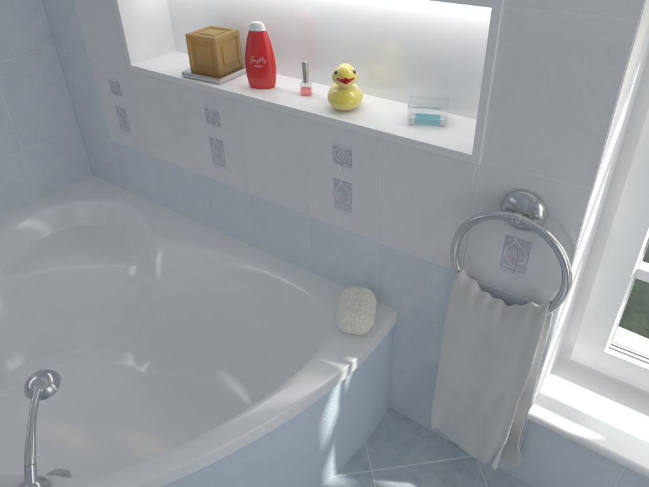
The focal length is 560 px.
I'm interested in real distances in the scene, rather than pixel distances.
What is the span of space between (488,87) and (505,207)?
0.89 ft

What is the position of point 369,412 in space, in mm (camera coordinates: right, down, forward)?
(141, 533, 1775)

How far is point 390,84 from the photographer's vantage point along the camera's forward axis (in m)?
1.55

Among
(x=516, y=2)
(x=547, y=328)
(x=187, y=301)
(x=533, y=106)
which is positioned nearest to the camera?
(x=516, y=2)

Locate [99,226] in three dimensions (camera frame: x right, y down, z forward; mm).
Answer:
(-914, -68, 2286)

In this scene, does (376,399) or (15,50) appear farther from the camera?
(15,50)

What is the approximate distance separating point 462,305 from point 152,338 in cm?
119

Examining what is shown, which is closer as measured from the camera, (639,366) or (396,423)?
(639,366)

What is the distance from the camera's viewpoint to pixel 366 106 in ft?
5.07

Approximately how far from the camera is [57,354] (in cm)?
211

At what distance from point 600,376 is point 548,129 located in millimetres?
829

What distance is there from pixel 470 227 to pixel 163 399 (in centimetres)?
126

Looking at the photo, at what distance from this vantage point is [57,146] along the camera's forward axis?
2294mm

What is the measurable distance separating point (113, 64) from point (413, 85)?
3.63ft

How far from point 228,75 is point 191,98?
0.15 metres

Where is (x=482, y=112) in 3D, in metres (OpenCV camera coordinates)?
(0.34, -0.28, 1.22)

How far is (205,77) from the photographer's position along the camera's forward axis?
174 cm

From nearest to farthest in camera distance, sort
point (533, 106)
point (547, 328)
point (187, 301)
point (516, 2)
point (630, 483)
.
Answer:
point (516, 2), point (533, 106), point (547, 328), point (630, 483), point (187, 301)

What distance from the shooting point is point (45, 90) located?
7.15 feet

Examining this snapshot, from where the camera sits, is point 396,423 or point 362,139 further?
point 396,423

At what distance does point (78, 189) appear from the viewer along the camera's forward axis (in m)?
2.36

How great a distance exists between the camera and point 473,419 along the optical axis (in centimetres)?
160

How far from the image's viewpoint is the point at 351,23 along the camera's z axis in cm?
154
